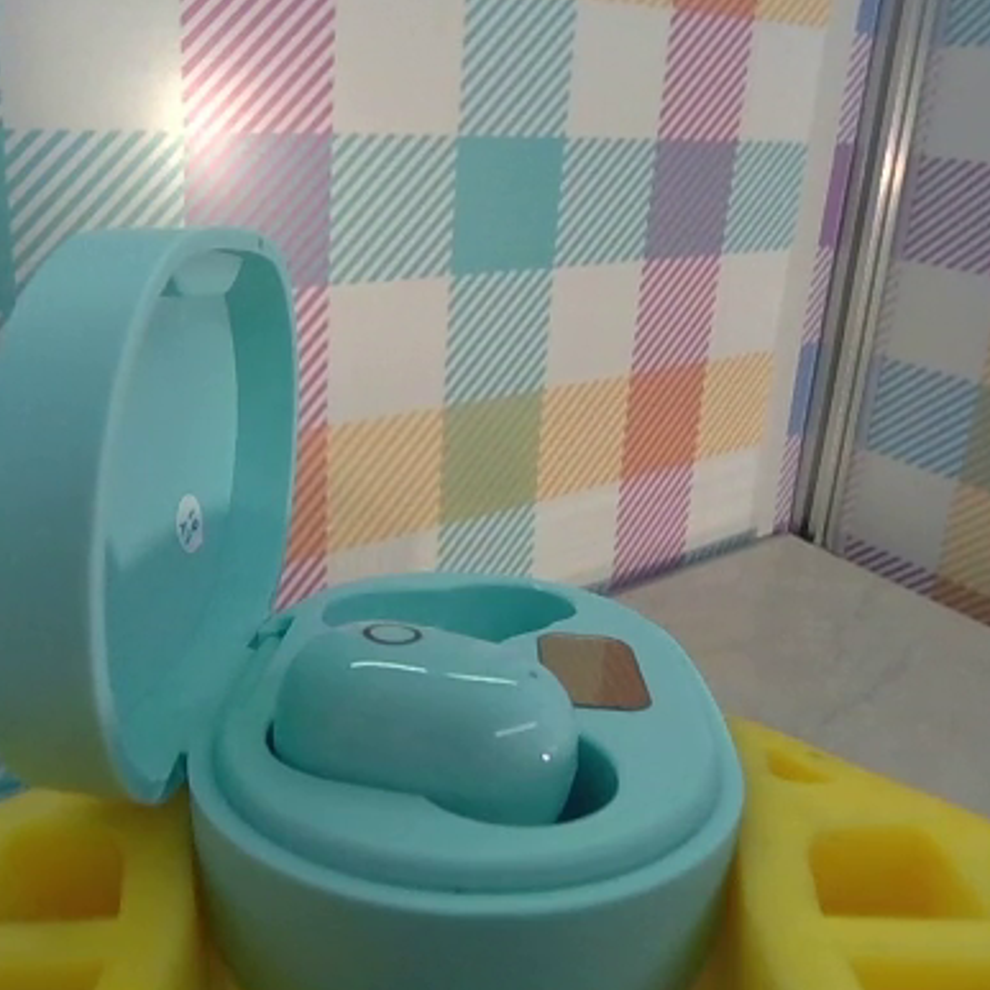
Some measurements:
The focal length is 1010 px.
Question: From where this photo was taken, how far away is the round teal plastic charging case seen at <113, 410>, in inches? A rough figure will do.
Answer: 2 in.

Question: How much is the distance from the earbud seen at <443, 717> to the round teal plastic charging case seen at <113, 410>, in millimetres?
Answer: 27 mm.

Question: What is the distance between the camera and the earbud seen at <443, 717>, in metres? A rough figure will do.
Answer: 0.06 m.

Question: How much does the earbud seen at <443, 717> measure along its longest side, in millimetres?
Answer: 20 mm.

